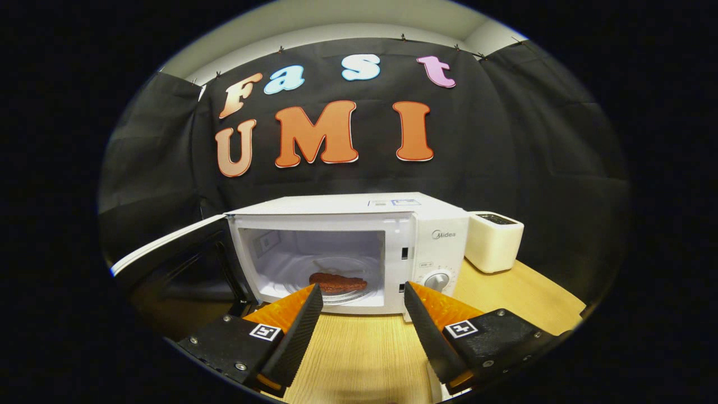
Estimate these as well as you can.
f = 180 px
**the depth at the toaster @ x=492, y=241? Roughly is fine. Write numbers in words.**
Thirty-five centimetres.

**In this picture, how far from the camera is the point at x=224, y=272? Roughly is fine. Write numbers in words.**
Twenty-two centimetres.

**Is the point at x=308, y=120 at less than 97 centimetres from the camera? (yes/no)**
Yes.

